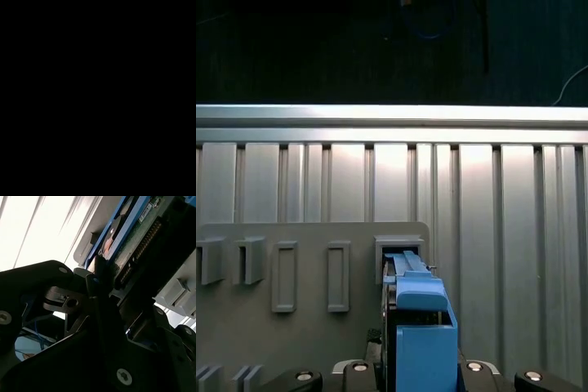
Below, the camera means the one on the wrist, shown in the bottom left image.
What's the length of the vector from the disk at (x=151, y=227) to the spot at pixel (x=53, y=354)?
7.8 centimeters
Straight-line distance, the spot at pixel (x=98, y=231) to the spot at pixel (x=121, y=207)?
7.8 centimeters
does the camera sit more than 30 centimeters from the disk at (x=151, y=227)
no
